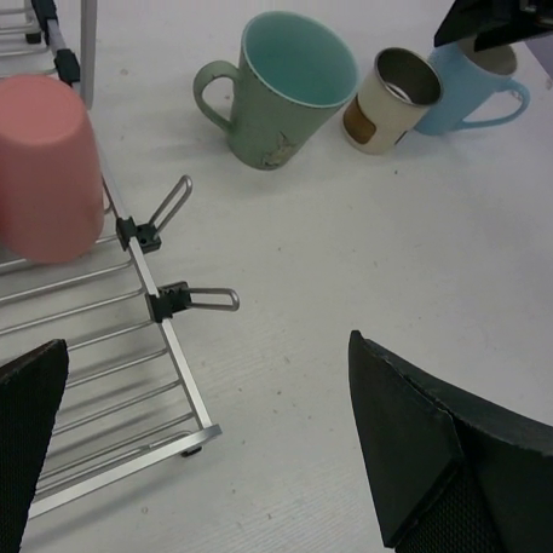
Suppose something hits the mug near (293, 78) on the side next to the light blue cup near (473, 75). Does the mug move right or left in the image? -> left
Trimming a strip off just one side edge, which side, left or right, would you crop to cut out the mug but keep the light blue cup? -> left
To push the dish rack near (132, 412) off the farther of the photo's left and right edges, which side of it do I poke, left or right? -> left
